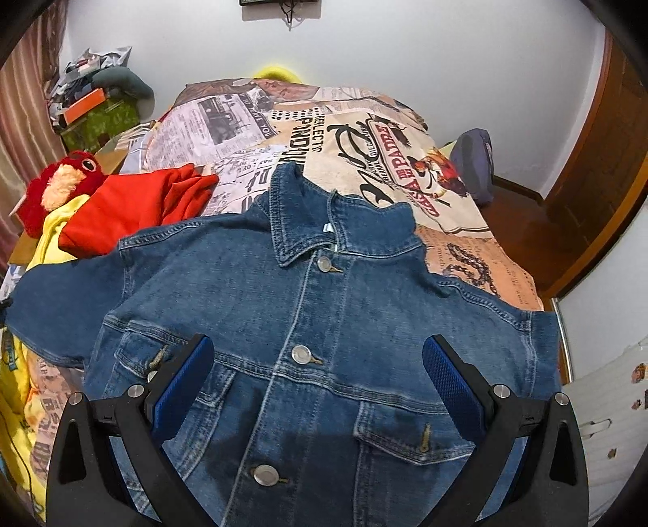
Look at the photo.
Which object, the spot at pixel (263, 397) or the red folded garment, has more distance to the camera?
red folded garment
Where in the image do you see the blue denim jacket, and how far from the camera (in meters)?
(308, 324), 0.217 m
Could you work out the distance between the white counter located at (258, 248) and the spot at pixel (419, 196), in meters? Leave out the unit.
Not visible
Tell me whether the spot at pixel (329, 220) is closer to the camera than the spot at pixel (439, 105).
Yes
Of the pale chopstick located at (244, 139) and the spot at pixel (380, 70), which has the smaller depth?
Not in frame
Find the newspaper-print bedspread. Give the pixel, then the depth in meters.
(365, 142), 0.454 m
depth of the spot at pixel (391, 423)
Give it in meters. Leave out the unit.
0.165
